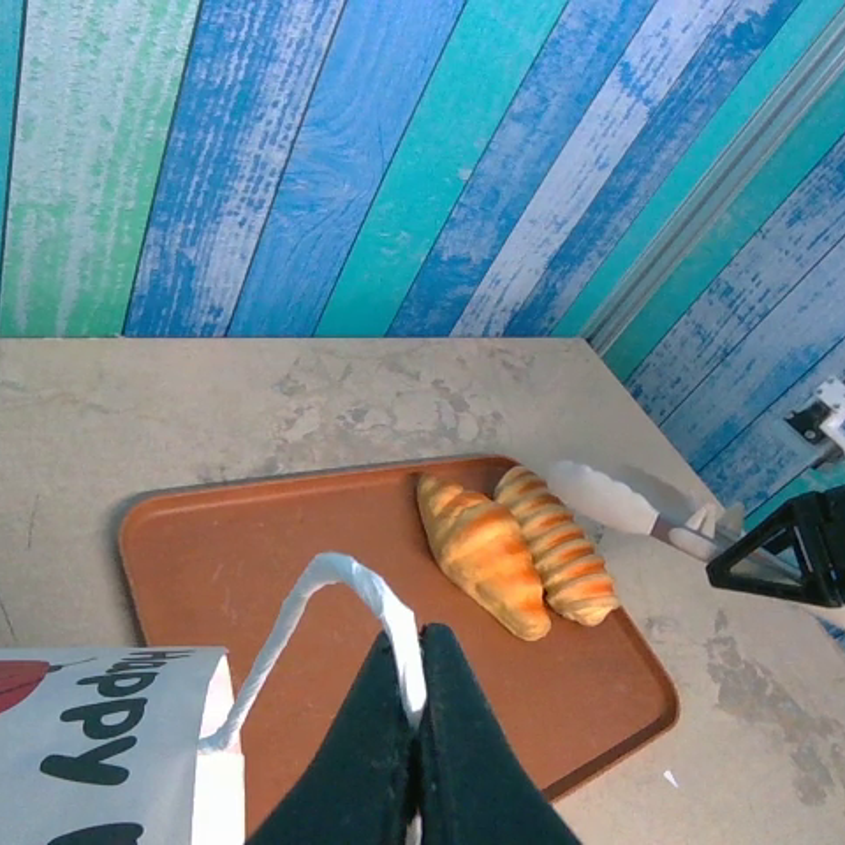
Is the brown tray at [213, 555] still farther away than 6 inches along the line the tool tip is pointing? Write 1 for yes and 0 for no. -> 1
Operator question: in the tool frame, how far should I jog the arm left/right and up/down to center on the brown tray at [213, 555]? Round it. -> 13 centimetres left and 21 centimetres down.
